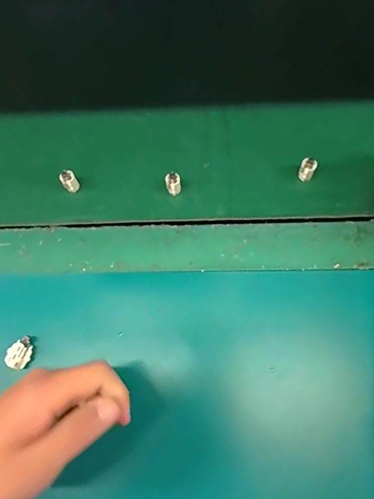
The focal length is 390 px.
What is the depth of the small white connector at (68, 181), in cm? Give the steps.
Endpoints: (63, 170), (76, 192)
Actual size ~ 2.7 cm
Apparent size = sqrt((76 - 63)**2 + (192 - 170)**2) = 26 px
Distance = focal length * actual size / apparent size = 390 * 2.7 / 26 = 40.5 cm
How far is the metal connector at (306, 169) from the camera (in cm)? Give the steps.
Endpoints: (312, 158), (300, 181)
Actual size ~ 2.6 cm
Apparent size = sqrt((312 - 300)**2 + (181 - 158)**2) = 26 px
Distance = focal length * actual size / apparent size = 390 * 2.6 / 26 = 39.0 cm
